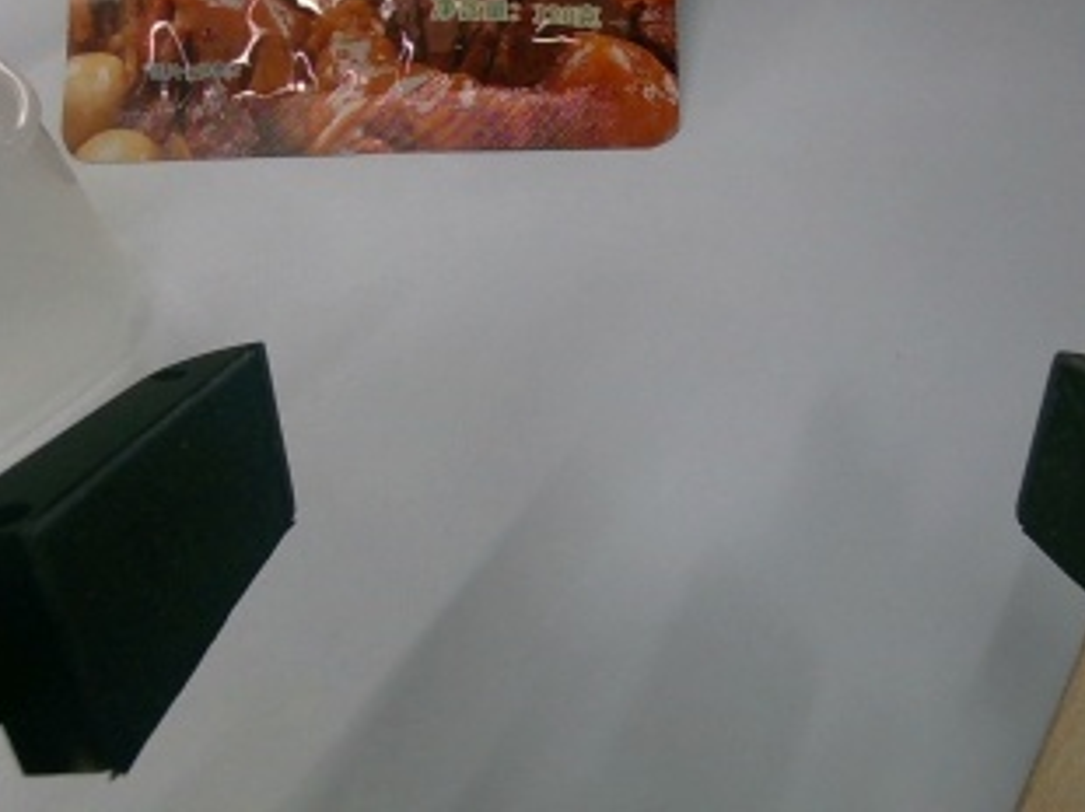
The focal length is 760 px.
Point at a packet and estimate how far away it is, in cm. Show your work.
Pixel: (232, 64)
Edges: (68, 66), (677, 66)
Span in the image = 677 − 68 = 609 px
Actual span ≈ 16.5 cm
Distance from the camera = focal length × actual span / span in the image = 760 × 16.5 / 609 = 20.6 cm
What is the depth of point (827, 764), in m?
0.12
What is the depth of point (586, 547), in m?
0.14
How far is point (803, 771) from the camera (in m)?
0.12
